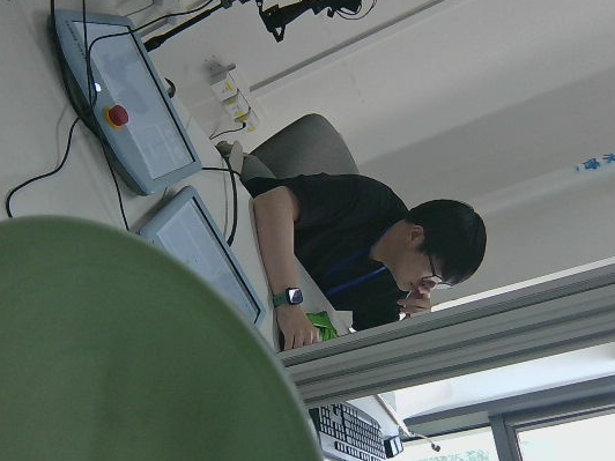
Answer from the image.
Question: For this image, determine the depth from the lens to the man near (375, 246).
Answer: It's roughly 1458 millimeters from the lens.

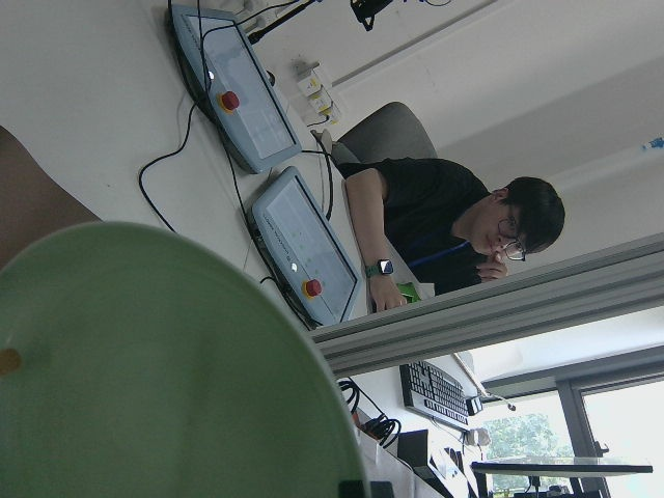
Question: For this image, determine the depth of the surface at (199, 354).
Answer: It's roughly 217 millimeters from the lens.

